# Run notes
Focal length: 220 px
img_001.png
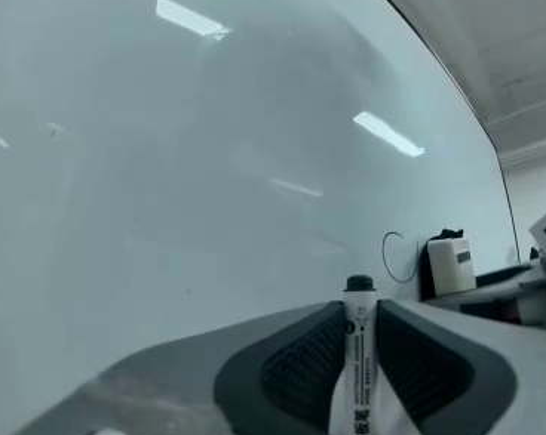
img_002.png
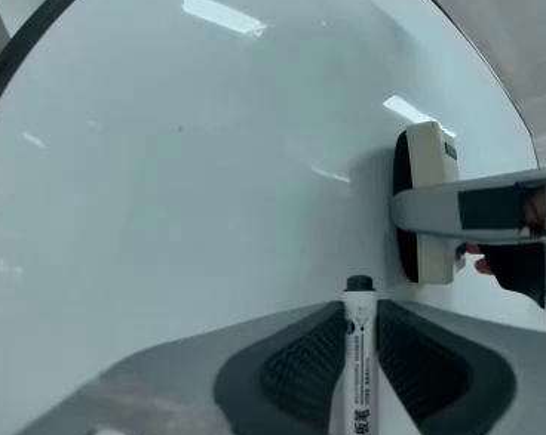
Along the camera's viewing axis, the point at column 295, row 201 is 13.0 centimetres out.
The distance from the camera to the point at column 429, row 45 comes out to 21.8 centimetres.
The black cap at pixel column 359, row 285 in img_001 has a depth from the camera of 10.4 centimetres.
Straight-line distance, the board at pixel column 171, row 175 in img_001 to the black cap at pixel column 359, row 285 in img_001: 10.5 centimetres.
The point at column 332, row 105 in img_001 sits 16.7 centimetres from the camera.
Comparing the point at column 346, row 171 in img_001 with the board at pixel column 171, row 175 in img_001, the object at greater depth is the point at column 346, row 171 in img_001.
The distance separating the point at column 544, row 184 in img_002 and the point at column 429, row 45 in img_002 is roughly 32.4 centimetres.
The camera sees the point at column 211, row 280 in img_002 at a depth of 11.2 centimetres.
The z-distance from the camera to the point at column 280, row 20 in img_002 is 13.5 centimetres.
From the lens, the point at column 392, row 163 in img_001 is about 19.6 centimetres away.
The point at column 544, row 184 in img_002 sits 4.8 centimetres from the camera.
